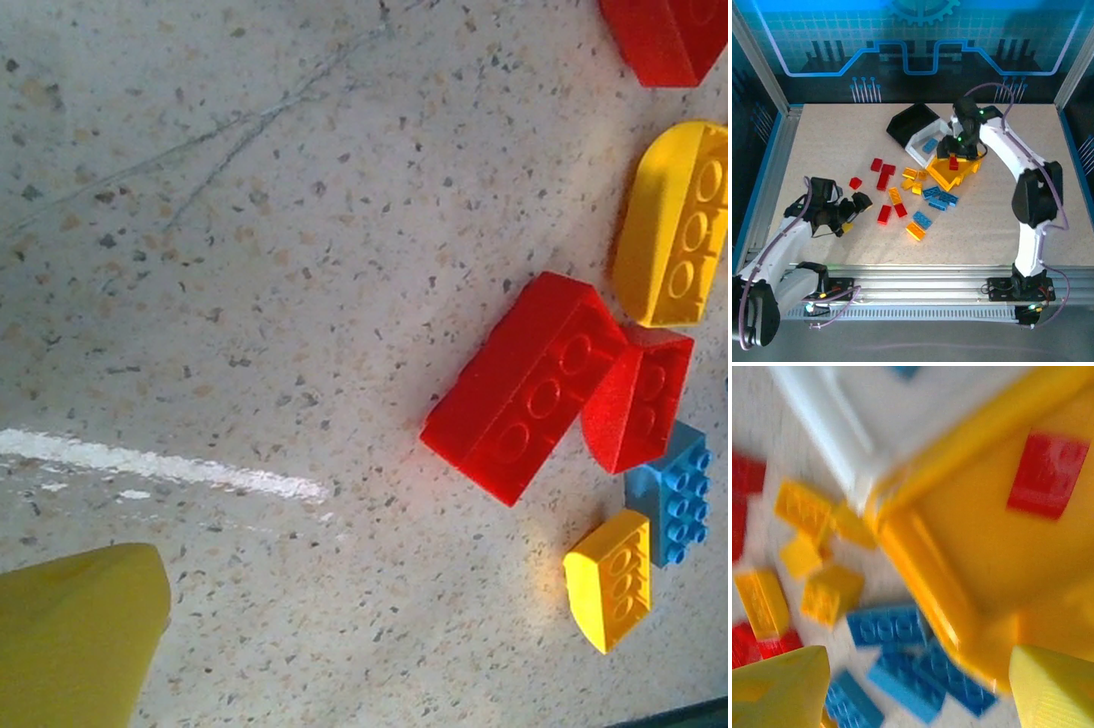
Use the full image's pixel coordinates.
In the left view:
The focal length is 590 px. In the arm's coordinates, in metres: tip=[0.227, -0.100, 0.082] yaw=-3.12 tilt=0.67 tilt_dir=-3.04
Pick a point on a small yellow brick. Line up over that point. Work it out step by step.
Small yellow brick: pixel (611, 576)
Going straight down, the gripper lands at: (274, 406)
Offset right in the image ≈ 0.120 m
Offset up in the image ≈ -0.109 m
Image right, in the arm's axes = (cos(yaw), sin(yaw)) = (cos(-3.12), sin(-3.12)) = (-1.000, -0.022)
Image up, in the arm's axes = (-sin(yaw), cos(yaw)) = (0.022, -1.000)
Move = offset right × image right + offset up × image up = 0.120 × (-1.000, -0.022) + (-0.109) × (0.022, -1.000) = (-0.122, 0.106) m
Target = tip + move = (0.227, -0.100) + (-0.122, 0.106) = (0.105, 0.006) m
Length of the move = √((-0.122)² + 0.106²) = 0.162 m
Lined up to begin with (within 0.02 m)? 0.162 ≥ 0.02, so no
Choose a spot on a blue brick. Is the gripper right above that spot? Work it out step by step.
Blue brick: pixel (676, 493)
Going straight down, the gripper lands at: (274, 406)
Offset right in the image ≈ 0.161 m
Offset up in the image ≈ -0.086 m
Image right, in the arm's axes = (cos(yaw), sin(yaw)) = (cos(-3.12), sin(-3.12)) = (-1.000, -0.022)
Image up, in the arm's axes = (-sin(yaw), cos(yaw)) = (0.022, -1.000)
Move = offset right × image right + offset up × image up = 0.161 × (-1.000, -0.022) + (-0.086) × (0.022, -1.000) = (-0.163, 0.082) m
Target = tip + move = (0.227, -0.100) + (-0.163, 0.082) = (0.064, -0.018) m
Length of the move = √((-0.163)² + 0.082²) = 0.182 m
Lined up (within 0.02 m)? 0.182 ≥ 0.02, so no
